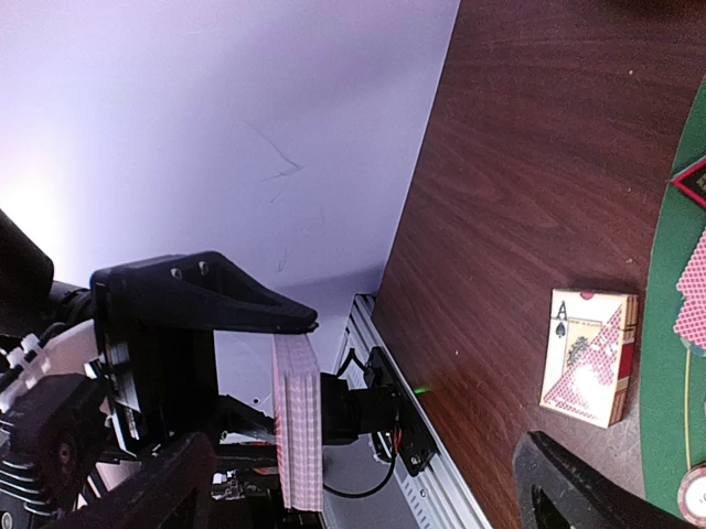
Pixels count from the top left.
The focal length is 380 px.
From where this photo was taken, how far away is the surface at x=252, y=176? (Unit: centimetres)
50.0 cm

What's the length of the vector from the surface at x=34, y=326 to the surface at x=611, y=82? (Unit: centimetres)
42.2 cm

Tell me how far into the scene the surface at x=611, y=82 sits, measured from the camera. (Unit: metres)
0.218 m

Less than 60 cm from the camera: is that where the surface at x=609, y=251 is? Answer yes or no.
yes

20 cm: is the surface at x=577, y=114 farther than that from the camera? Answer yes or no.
yes

